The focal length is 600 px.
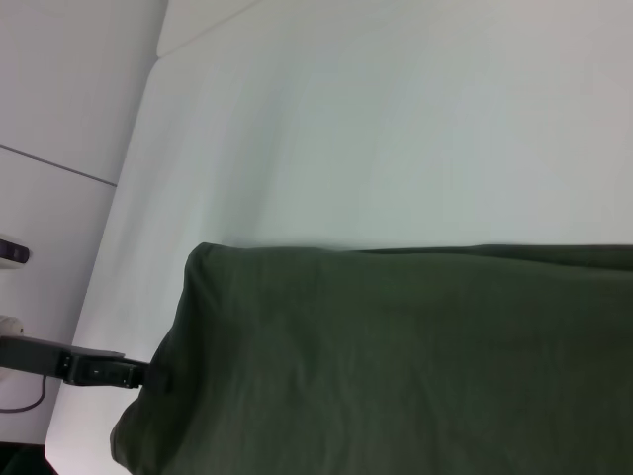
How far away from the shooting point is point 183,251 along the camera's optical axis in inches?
26.07

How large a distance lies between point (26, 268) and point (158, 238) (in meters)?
0.27

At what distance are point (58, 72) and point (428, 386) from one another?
2.565 ft

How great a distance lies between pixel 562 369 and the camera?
0.893 feet

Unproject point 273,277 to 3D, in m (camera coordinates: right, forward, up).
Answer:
(-0.038, 0.472, -0.030)

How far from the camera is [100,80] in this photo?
36.31 inches

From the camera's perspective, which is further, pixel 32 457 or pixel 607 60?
pixel 32 457

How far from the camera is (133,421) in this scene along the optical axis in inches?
20.95

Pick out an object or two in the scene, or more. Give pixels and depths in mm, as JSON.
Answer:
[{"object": "shirt", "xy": [396, 356], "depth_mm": 356}]

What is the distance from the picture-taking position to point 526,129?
0.33m

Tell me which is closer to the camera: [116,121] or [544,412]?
[544,412]

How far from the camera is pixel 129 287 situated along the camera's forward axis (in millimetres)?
770

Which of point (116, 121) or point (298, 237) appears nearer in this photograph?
point (298, 237)

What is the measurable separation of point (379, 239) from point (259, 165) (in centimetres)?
20.7

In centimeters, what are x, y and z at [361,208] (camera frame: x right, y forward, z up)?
(2.8, 42.2, 2.2)

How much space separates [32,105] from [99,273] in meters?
0.26

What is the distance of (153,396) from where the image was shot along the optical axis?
0.52 meters

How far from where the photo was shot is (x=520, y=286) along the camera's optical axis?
0.30 m
